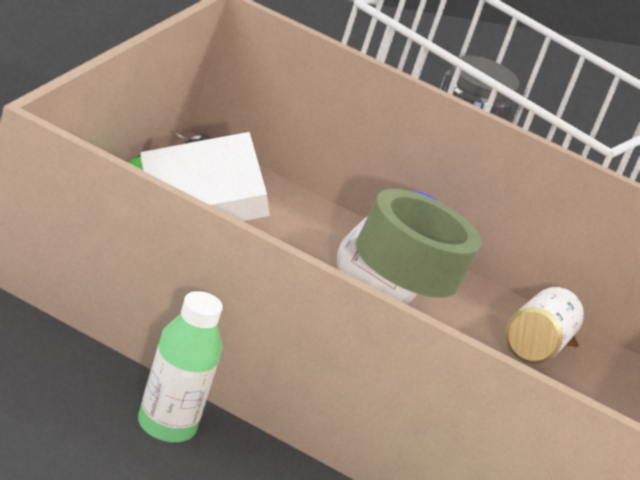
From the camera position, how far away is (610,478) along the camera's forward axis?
1.22 m

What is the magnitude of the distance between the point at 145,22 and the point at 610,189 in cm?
66.0

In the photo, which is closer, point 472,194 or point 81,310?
point 81,310

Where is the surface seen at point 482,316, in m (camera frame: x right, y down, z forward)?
(0.162, 0.076, 1.584)

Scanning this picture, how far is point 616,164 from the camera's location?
1976 mm

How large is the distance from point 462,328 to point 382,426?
0.950 feet

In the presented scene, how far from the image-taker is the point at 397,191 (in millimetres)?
1457

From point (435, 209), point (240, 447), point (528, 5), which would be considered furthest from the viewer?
point (528, 5)

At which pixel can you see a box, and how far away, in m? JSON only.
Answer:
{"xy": [214, 174], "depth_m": 1.452}

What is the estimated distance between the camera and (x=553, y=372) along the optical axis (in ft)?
5.04

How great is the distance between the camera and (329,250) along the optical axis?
160.6cm

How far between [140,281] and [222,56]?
0.41 metres

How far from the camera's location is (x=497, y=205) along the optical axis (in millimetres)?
1610

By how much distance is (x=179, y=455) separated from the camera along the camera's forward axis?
1.28m

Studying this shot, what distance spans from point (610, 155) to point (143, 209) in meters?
0.55

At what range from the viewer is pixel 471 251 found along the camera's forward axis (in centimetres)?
140.8

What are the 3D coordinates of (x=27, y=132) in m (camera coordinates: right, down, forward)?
(-0.243, -0.089, 1.324)

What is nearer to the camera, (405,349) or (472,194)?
(405,349)
